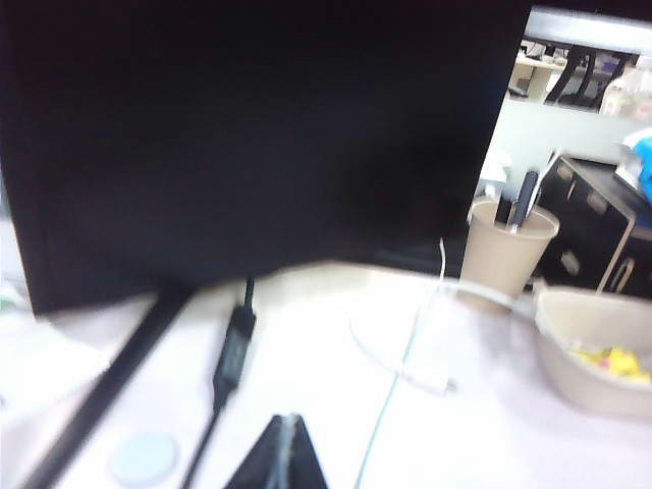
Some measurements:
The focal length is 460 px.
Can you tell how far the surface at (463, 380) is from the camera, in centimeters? 35.5
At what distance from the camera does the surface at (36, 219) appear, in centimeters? 25.9
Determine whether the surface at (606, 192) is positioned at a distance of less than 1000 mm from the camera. yes
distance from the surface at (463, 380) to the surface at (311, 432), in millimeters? 129
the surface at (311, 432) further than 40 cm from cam no
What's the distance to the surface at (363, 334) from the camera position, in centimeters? 38.8
